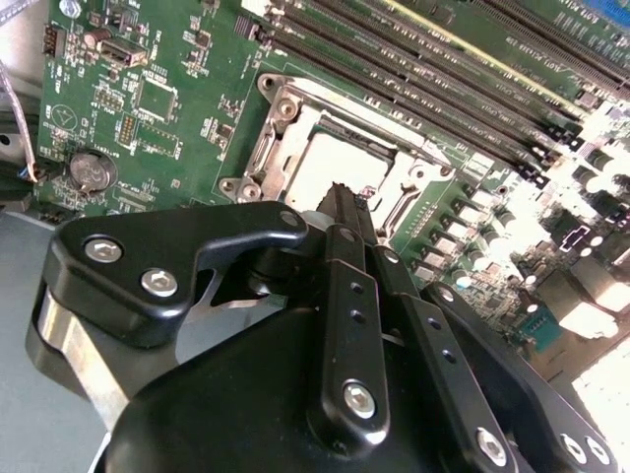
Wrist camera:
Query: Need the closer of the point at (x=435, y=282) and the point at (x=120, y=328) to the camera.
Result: The point at (x=120, y=328).
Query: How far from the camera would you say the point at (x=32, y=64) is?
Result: 7.5 inches.
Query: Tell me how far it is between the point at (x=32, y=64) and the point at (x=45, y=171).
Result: 2.1 inches.
